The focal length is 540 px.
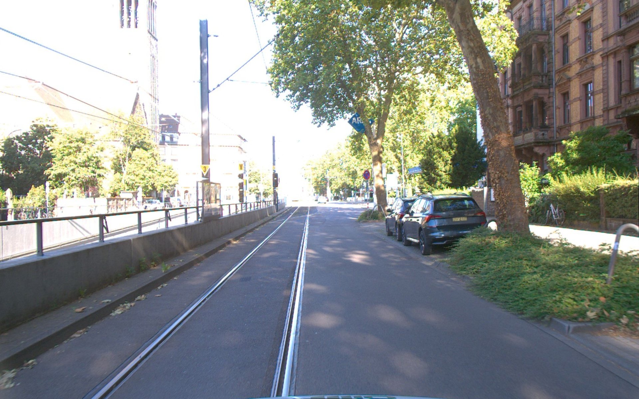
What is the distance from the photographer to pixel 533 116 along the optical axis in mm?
35960

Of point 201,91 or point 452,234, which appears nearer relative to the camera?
point 452,234

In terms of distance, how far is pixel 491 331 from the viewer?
19.7ft

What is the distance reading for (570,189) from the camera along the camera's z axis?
68.8 ft

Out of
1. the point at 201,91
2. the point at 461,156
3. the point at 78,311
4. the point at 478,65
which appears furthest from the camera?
the point at 461,156

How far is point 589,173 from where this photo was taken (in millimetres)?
19816

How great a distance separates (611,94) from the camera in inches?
1147

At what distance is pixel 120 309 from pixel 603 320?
19.6 ft

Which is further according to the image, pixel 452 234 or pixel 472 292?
pixel 452 234

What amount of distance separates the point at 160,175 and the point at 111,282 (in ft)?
232

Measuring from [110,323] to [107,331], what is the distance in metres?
0.42

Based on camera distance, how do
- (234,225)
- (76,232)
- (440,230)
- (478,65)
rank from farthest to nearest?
(76,232)
(234,225)
(440,230)
(478,65)

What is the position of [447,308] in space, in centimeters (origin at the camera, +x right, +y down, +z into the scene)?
(166, 144, 724)

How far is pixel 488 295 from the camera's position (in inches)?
321

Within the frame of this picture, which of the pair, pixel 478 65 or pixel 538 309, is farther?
pixel 478 65

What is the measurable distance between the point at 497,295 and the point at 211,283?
4.79m

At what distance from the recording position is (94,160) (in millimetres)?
46523

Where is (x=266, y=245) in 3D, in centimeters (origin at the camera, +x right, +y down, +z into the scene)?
(-182, 146, 1682)

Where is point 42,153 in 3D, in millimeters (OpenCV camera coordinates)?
(-35372, -5147, 67304)

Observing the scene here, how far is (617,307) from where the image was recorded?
6166 mm

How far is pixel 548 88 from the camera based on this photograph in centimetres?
3593

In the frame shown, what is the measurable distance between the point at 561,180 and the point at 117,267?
59.7 ft

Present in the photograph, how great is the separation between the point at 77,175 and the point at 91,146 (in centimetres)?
311
